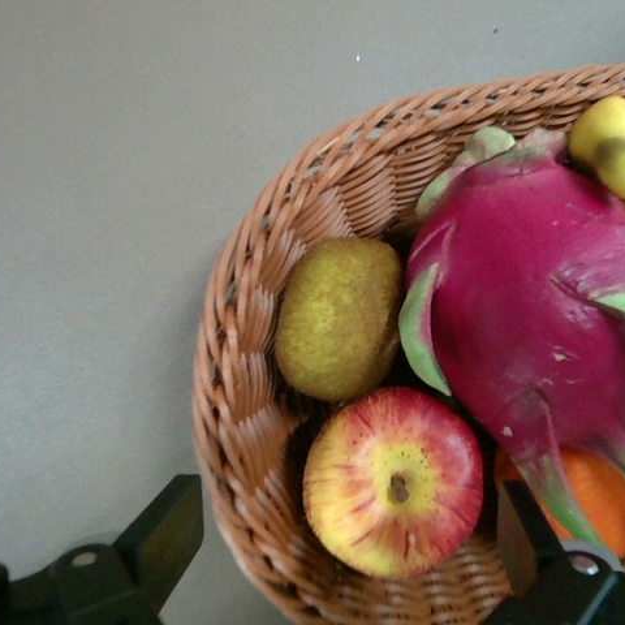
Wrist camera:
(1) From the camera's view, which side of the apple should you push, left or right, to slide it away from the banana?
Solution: Right.
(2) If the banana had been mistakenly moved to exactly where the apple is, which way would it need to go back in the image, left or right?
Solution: Right.
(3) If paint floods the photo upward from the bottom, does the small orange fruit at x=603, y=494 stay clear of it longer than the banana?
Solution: No.
